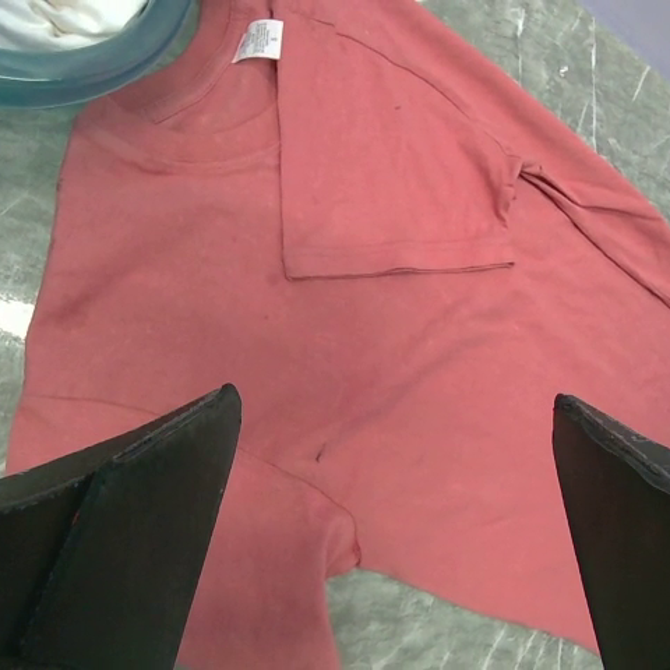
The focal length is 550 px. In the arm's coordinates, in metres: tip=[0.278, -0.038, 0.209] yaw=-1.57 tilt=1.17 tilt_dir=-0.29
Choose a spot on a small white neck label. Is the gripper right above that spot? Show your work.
Small white neck label: pixel (257, 39)
Spot straight below the gripper: (216, 426)
Error right in the picture ≈ 0.001 m
Error up in the picture ≈ 0.244 m
Picture right, in the arm's axes = (cos(yaw), sin(yaw)) = (cos(-1.57), sin(-1.57)) = (0.001, -1.000)
Picture up, in the arm's axes = (-sin(yaw), cos(yaw)) = (1.000, 0.001)
Move = error right × picture right + error up × picture up = 0.001 × (0.001, -1.000) + 0.244 × (1.000, 0.001) = (0.244, -0.001) m
Goal = tip + move = (0.278, -0.038) + (0.244, -0.001) = (0.522, -0.039) m
Length of the move = √(0.244² + (-0.001)²) = 0.244 m
Lined up (within 0.02 m)? 0.244 ≥ 0.02, so no
